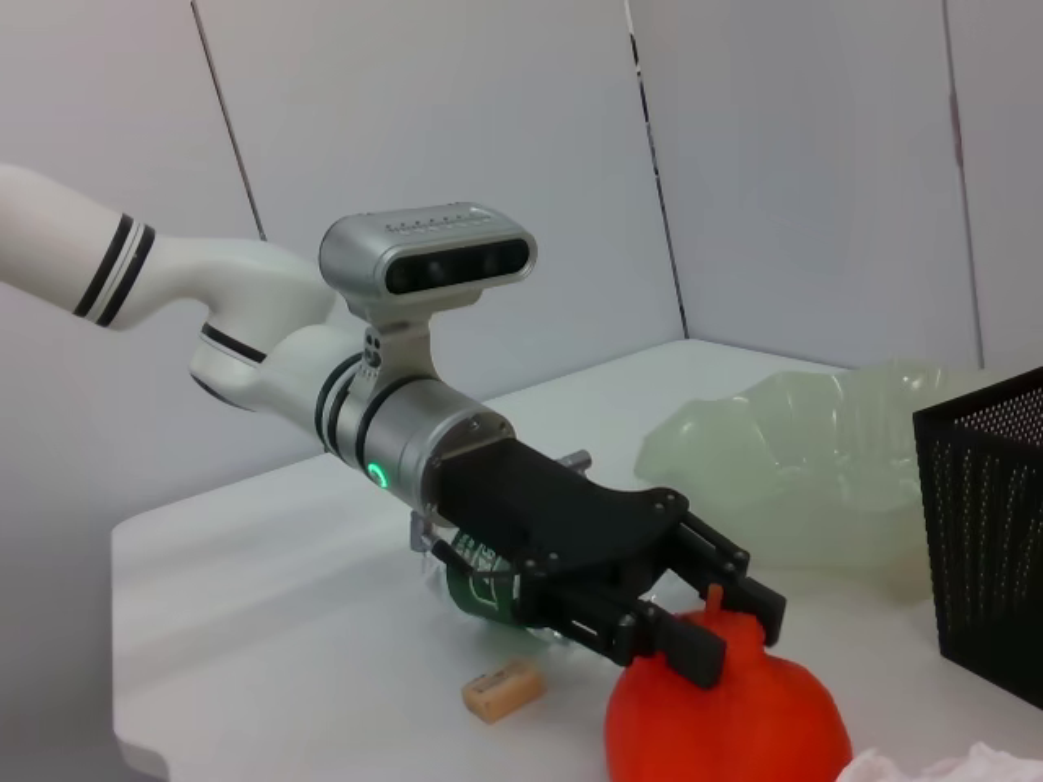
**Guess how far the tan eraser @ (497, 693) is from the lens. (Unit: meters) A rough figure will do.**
The depth is 0.45 m.

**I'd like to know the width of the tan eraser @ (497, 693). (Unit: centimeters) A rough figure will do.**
2 cm or so.

